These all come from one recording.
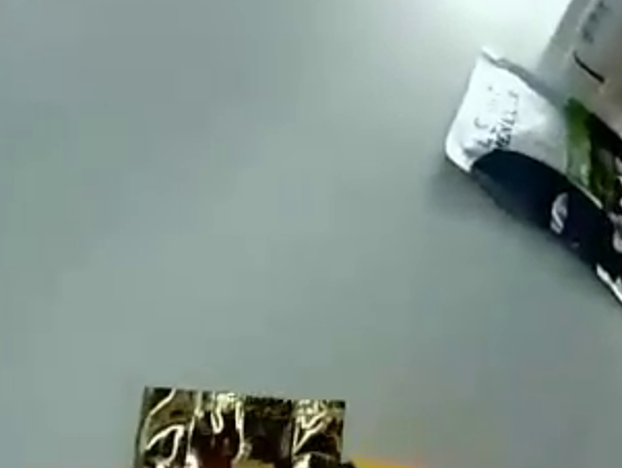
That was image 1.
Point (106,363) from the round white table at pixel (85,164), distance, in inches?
3.4 inches

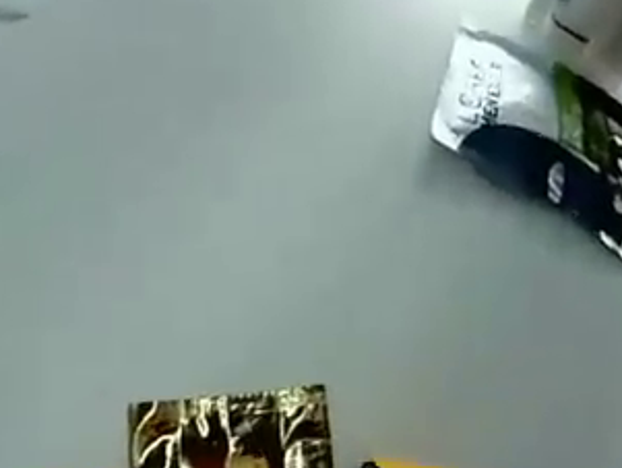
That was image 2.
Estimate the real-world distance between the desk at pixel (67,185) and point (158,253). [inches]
2.1 inches

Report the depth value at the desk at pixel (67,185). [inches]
6.3 inches

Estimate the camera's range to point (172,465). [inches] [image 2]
4.1 inches

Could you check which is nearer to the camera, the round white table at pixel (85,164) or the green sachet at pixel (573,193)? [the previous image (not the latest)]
the round white table

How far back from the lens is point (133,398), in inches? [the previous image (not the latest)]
5.0 inches

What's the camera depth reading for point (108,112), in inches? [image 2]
7.1 inches

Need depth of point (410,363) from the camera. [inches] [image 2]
5.5 inches

